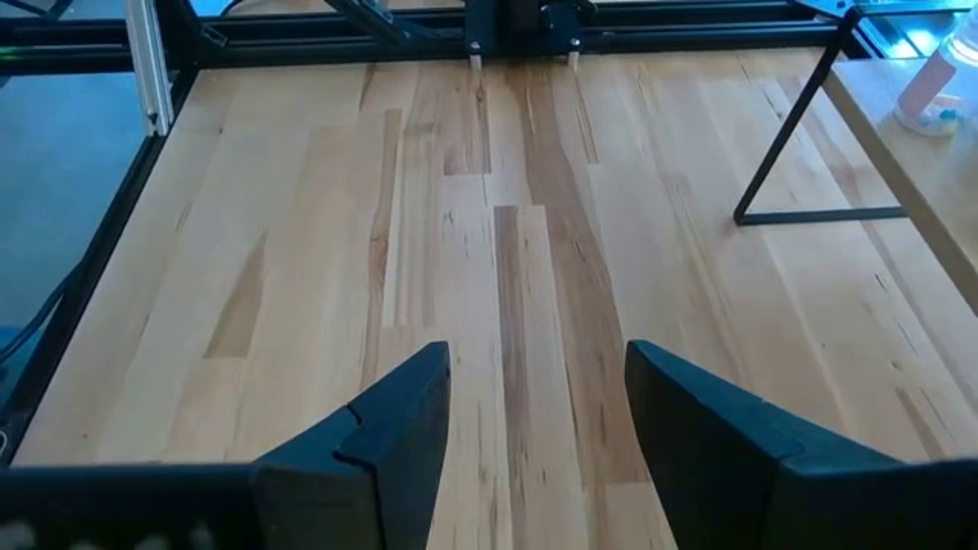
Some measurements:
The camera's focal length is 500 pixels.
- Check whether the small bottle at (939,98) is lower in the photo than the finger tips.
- No.
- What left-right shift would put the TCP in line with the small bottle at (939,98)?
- Roughly 21.5 cm to the right for the small bottle at (939,98).
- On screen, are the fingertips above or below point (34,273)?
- The fingertips appear below point (34,273) in the camera image.
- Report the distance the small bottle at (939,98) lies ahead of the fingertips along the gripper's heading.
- About 17.2 cm along the axis.
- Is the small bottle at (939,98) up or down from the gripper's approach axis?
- To aim directly at the small bottle at (939,98), the end effector must shift, in its own frame, up.
